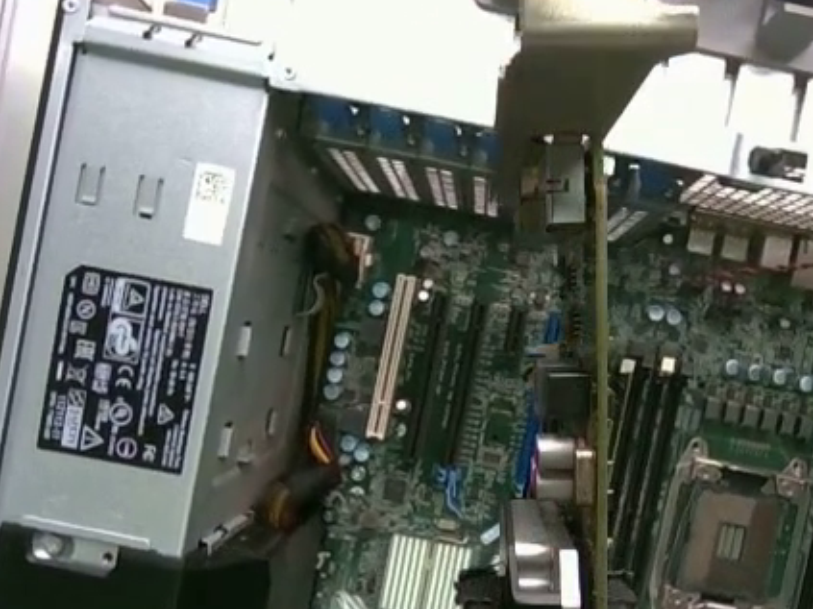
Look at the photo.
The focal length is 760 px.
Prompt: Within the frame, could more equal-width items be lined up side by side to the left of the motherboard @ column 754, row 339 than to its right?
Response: yes

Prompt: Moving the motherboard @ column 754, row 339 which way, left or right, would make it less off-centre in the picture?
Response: left

